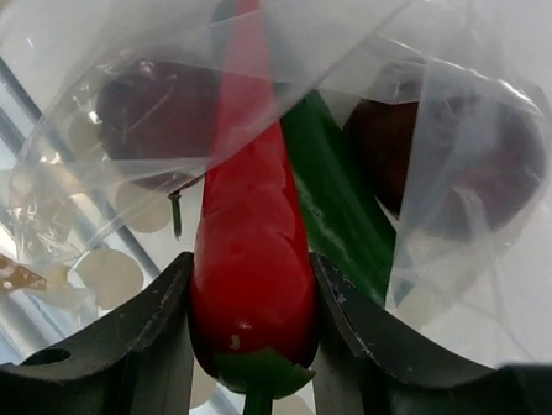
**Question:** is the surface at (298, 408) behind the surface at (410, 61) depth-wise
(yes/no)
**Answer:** yes

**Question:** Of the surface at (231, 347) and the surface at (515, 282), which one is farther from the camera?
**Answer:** surface at (515, 282)

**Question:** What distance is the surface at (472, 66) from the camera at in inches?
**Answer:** 9.6

